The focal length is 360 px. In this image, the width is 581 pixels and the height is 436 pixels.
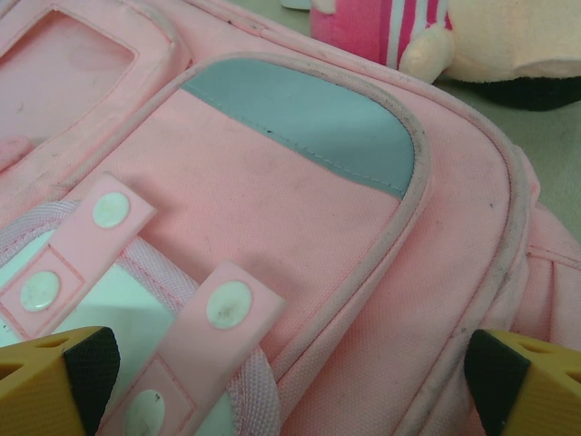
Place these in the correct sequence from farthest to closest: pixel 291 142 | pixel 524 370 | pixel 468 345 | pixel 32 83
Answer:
pixel 32 83, pixel 291 142, pixel 468 345, pixel 524 370

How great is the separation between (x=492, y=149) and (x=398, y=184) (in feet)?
0.138

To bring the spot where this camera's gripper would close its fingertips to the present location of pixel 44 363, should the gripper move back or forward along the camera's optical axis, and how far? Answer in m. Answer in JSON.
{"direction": "back", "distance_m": 0.023}

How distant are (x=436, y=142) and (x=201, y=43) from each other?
0.118 m

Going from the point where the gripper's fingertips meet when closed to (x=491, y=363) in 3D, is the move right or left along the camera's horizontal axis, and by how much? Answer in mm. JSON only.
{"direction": "right", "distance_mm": 46}

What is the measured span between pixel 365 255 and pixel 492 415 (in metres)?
0.049

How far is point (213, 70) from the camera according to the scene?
0.145 metres

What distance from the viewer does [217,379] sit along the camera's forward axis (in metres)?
0.086

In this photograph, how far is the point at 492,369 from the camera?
83 millimetres

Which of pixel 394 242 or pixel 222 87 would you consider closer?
pixel 394 242

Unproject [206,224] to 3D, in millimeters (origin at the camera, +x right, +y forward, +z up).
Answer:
(-28, 115, -3)

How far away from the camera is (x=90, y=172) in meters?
0.130

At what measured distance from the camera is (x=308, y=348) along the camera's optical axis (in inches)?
3.74

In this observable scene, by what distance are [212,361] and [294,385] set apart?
2.2 cm

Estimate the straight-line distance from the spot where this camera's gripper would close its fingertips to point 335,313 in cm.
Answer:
1.5

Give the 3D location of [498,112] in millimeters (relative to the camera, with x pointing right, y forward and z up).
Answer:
(127, 216, 65)

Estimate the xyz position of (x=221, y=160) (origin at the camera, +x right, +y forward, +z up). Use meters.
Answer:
(-0.025, 0.126, 0.020)

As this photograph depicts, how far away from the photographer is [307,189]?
11.7 centimetres

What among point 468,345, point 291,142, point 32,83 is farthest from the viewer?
point 32,83

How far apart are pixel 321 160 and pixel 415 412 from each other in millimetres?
80

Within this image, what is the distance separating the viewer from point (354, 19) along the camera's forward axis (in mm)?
161

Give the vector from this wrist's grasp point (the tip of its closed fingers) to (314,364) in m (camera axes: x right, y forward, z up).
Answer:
(0.005, 0.001, -0.004)

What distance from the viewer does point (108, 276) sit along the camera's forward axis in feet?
0.346

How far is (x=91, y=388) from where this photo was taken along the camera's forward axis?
3.32 inches

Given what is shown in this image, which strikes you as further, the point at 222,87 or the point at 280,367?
the point at 222,87

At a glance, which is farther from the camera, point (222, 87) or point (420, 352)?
point (222, 87)

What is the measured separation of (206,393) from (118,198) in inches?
2.55
